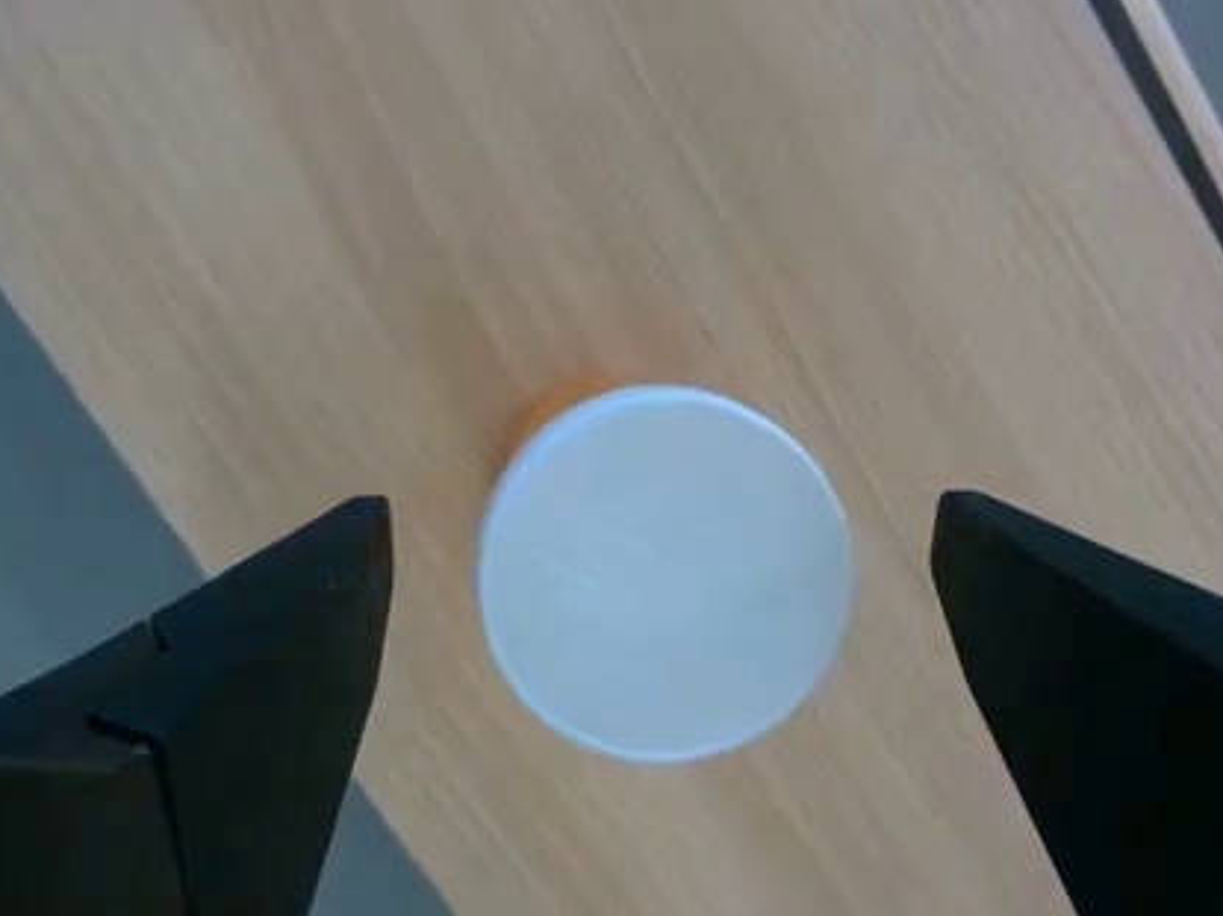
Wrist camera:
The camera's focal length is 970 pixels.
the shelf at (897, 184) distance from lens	178 mm
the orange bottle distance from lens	112 mm
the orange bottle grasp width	44 mm
